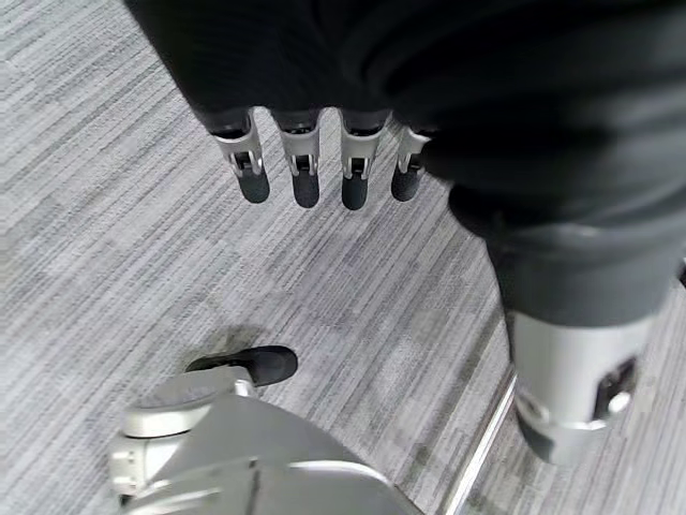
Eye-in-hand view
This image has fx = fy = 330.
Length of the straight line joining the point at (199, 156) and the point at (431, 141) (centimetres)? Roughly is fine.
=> about 65 centimetres
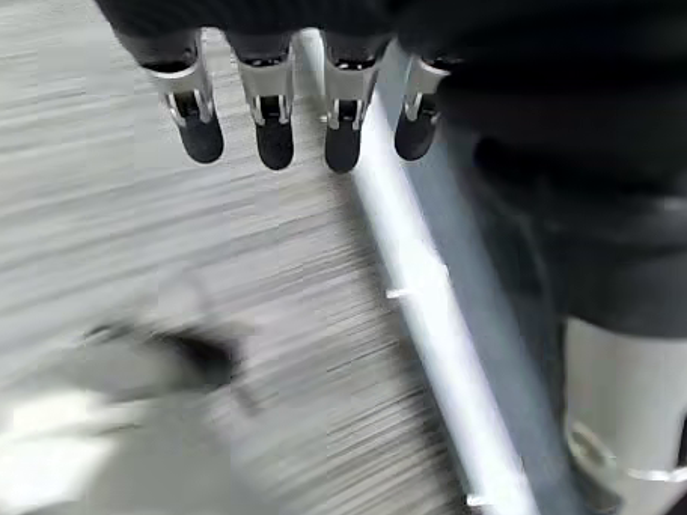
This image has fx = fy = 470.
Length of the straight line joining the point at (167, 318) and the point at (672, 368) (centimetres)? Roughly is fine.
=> about 61 centimetres
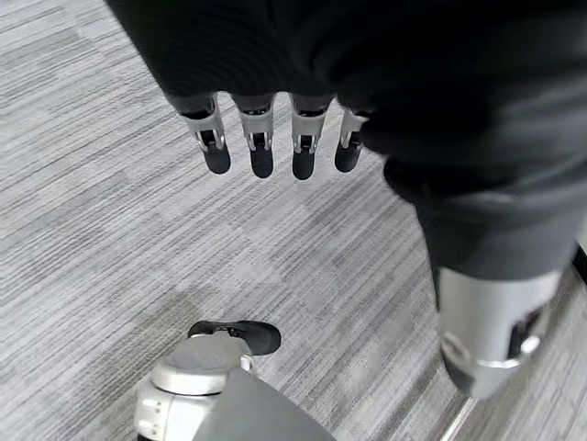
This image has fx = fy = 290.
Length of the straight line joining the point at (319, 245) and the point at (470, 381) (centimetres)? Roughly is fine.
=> about 61 centimetres
